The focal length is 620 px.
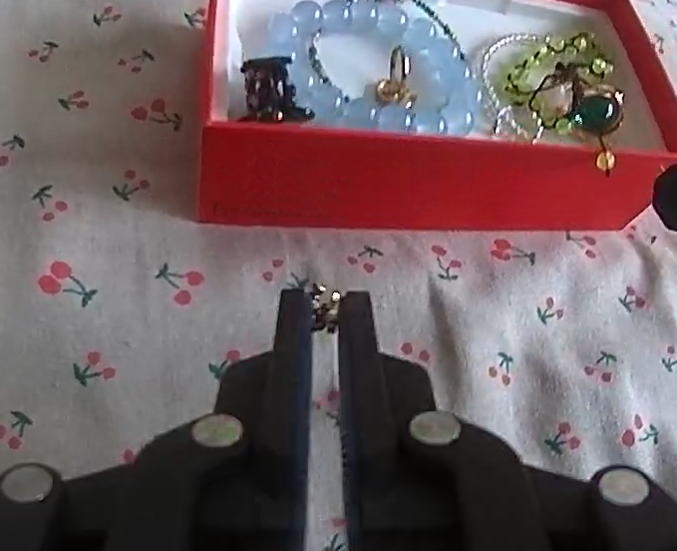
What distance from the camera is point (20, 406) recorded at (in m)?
0.158

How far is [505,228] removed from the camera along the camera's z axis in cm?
22.5

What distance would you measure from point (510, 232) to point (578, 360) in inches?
2.21

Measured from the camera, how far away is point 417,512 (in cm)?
7.7

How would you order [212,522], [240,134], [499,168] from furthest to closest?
[499,168], [240,134], [212,522]

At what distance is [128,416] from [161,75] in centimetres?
12.9

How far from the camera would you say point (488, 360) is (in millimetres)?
203

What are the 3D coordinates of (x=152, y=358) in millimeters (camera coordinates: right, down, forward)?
(-54, 26, 173)

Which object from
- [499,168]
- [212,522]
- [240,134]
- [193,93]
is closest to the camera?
[212,522]

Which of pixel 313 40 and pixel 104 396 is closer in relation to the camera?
pixel 104 396

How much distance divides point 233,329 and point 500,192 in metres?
0.097

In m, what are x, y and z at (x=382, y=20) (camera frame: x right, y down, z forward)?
(0.016, -0.090, 0.205)

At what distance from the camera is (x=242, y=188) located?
0.182m

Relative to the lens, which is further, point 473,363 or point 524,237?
point 524,237

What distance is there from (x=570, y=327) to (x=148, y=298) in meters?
0.145

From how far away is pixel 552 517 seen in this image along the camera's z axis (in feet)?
0.234

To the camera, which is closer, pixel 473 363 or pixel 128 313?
pixel 128 313

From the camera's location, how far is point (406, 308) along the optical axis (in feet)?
0.665

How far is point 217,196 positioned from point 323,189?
0.107 ft

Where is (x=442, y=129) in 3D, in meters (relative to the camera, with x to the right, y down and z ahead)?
(0.034, -0.047, 0.196)

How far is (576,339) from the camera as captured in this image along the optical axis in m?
0.210

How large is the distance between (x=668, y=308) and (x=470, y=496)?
188 mm

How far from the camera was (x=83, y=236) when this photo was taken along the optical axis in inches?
7.19
